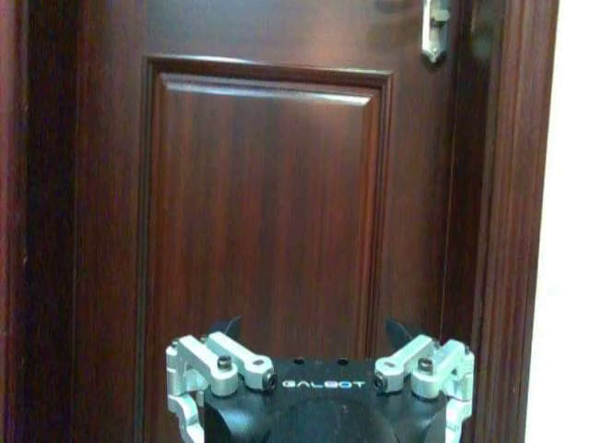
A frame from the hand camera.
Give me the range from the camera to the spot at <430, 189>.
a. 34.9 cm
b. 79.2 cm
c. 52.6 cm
c. 52.6 cm
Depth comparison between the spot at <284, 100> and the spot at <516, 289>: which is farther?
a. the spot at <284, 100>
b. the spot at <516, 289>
a. the spot at <284, 100>
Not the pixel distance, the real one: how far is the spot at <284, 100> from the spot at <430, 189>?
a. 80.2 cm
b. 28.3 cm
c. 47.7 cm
b. 28.3 cm
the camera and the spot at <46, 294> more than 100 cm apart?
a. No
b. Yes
a. No
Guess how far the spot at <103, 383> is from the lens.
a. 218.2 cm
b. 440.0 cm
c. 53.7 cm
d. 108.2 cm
c. 53.7 cm
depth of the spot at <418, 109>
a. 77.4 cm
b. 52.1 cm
b. 52.1 cm
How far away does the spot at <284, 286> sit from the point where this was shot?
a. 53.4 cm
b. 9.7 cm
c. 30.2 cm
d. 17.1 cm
a. 53.4 cm
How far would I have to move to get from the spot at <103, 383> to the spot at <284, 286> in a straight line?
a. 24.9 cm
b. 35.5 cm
b. 35.5 cm
